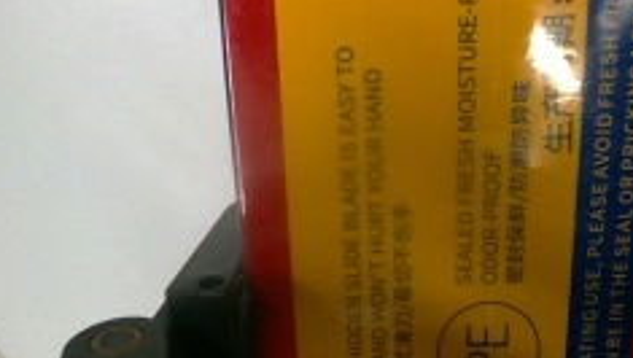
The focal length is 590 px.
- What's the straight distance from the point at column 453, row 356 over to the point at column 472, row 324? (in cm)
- 0.5 cm
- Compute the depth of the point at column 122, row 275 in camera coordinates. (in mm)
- 181 mm
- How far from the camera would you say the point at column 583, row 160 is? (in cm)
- 5.9 cm
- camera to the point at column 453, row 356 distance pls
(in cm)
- 6.7 cm
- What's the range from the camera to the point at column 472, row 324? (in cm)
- 6.5 cm
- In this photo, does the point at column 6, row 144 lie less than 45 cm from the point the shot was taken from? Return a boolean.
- True
